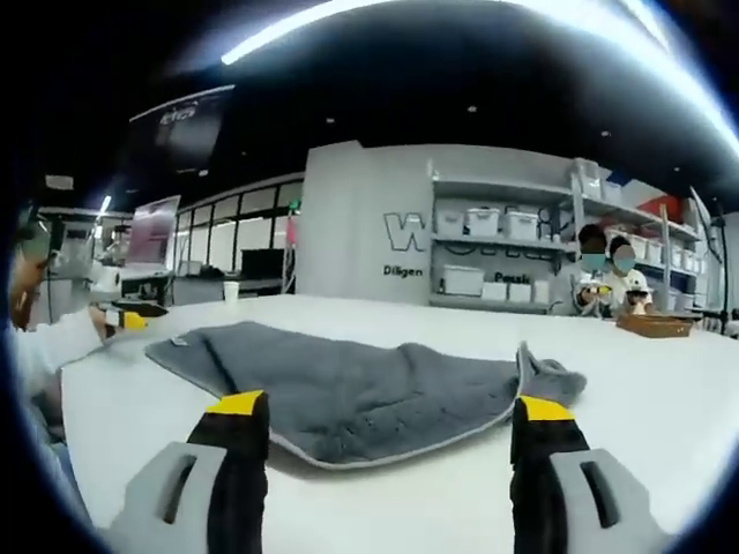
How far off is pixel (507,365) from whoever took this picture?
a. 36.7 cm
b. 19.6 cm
a
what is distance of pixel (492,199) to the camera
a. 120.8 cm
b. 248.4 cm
b
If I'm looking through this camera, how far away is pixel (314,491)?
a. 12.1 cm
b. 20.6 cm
a
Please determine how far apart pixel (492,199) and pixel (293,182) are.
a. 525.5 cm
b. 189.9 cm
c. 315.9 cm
c
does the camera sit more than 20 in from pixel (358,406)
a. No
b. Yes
a
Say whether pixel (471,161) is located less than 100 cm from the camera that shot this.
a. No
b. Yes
a
